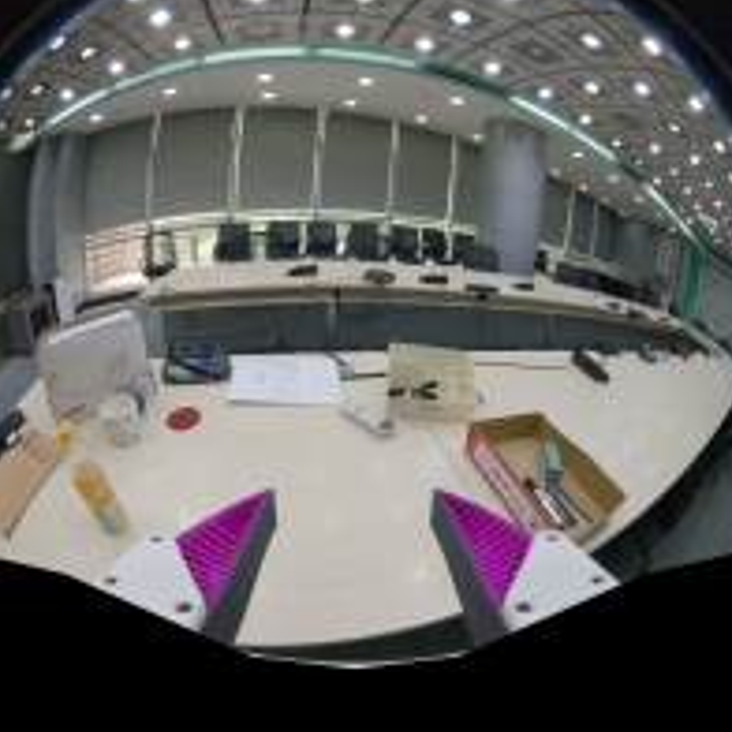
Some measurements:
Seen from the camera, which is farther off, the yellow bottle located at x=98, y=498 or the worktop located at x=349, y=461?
The worktop is the farther one.

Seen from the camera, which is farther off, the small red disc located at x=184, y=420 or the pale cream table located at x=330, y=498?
The small red disc is the farther one.

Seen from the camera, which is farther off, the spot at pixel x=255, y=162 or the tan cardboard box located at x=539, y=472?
The spot at pixel x=255, y=162 is the farther one.

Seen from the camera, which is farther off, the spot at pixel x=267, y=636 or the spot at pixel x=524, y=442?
The spot at pixel x=524, y=442 is the farther one.

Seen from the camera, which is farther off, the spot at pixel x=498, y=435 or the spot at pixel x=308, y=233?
The spot at pixel x=308, y=233 is the farther one.

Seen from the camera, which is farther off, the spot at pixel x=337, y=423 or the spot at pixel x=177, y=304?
The spot at pixel x=177, y=304 is the farther one.

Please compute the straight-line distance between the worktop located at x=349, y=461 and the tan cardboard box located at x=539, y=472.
It's about 41.8 centimetres.

